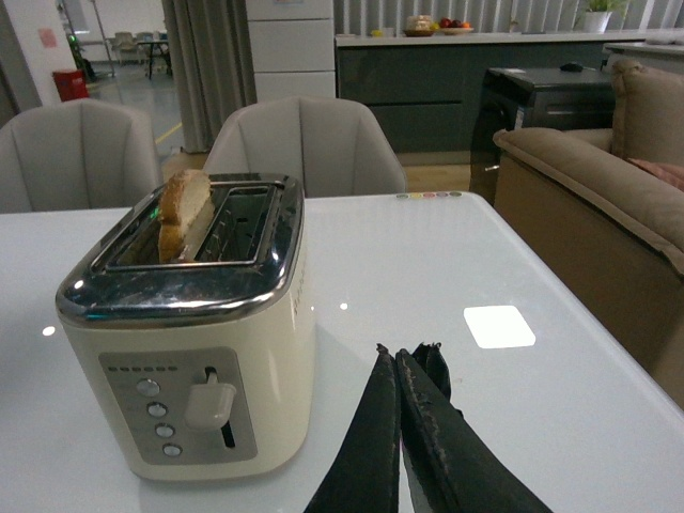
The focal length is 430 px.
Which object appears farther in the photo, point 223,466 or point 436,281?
point 436,281

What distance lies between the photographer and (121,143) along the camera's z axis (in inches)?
38.99

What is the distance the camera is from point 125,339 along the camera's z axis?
24.3 cm

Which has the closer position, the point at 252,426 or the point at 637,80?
the point at 252,426

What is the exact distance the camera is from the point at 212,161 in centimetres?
95.0

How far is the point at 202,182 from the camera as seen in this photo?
1.193 feet

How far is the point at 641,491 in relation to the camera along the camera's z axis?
0.342 metres

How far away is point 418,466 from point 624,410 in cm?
43.5

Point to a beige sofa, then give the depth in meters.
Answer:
(600, 204), 1.152 meters

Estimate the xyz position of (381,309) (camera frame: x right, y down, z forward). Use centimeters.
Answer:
(4.9, 6.2, 55.5)

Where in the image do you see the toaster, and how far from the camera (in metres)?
(192, 332), 0.243 metres

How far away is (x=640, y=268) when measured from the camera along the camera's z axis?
1015 millimetres

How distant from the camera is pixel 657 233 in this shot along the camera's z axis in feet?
3.169

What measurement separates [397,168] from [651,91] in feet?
3.816

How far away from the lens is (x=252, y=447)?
0.298m

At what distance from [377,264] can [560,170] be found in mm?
978

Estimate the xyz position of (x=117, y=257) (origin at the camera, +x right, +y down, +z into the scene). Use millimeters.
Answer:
(-159, -3, 296)

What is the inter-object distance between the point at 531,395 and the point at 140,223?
0.402 meters

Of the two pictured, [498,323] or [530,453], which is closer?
[530,453]
